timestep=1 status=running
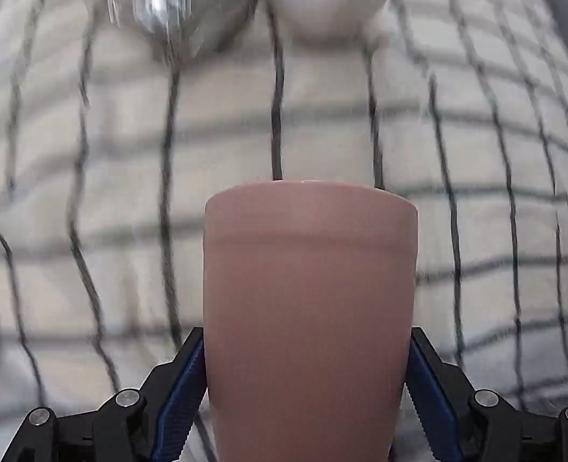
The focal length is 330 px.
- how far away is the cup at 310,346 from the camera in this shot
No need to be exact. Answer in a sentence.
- Relative to the camera, the cup at 310,346 sits at a depth of 8 centimeters.
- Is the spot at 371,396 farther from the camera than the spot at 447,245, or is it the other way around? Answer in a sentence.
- Of the spot at 371,396 and the spot at 447,245, the one farther from the camera is the spot at 447,245.
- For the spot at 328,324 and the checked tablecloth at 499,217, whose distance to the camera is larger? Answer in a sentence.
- Of the spot at 328,324 and the checked tablecloth at 499,217, the one sitting further away is the checked tablecloth at 499,217.
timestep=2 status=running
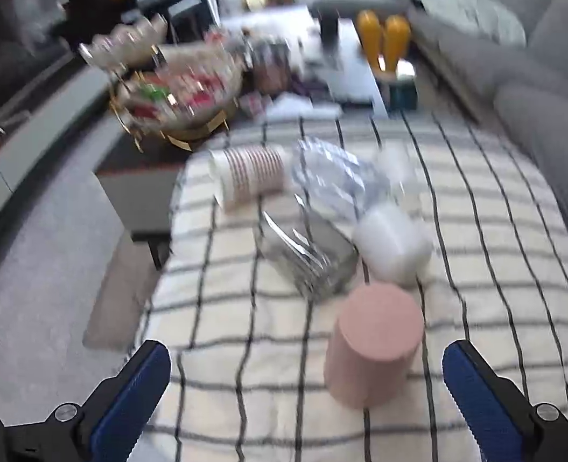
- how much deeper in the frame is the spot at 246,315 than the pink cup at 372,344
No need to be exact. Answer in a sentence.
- The difference in camera distance, the spot at 246,315 minus the pink cup at 372,344, is 13 centimeters.
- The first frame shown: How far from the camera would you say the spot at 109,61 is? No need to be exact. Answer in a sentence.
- The distance between the lens and the spot at 109,61 is 20 centimeters.
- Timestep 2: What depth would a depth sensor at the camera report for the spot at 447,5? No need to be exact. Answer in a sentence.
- The distance between the lens and the spot at 447,5 is 165 centimeters.
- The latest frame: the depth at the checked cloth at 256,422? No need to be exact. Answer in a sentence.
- Looking through the camera, the checked cloth at 256,422 is about 26 centimeters away.
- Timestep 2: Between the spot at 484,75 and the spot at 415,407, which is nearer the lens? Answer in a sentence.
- Checking the spot at 415,407 against the spot at 484,75, the one with less depth is the spot at 415,407.
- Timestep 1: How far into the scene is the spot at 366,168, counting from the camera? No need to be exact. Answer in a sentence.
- The distance from the camera to the spot at 366,168 comes out to 21 centimeters.
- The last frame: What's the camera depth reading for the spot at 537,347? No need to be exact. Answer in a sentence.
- The spot at 537,347 lies at roughly 27 centimeters from the camera.
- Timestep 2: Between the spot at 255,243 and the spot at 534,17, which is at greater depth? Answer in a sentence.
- Given the spot at 255,243 and the spot at 534,17, the farther one from the lens is the spot at 534,17.
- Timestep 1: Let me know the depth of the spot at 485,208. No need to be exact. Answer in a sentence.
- Seen from the camera, the spot at 485,208 lies at a depth of 23 centimeters.
